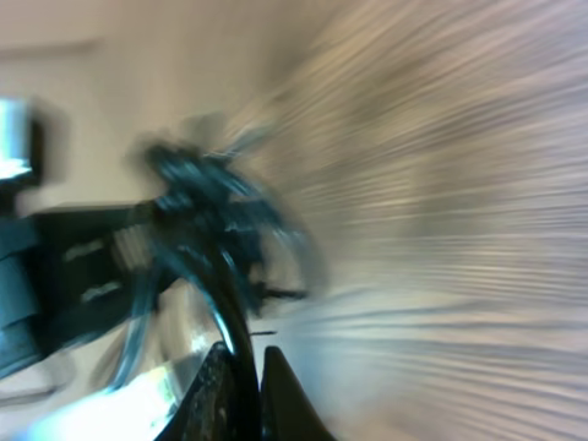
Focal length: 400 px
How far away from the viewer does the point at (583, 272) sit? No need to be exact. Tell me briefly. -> Roughly 16 cm.
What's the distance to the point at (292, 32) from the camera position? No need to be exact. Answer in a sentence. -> Its depth is about 26 cm.
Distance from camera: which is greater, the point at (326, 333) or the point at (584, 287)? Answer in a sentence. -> I'd go with the point at (326, 333).
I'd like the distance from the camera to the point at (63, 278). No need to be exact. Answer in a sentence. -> It's roughly 17 cm from the lens.
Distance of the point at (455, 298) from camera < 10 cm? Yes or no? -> No
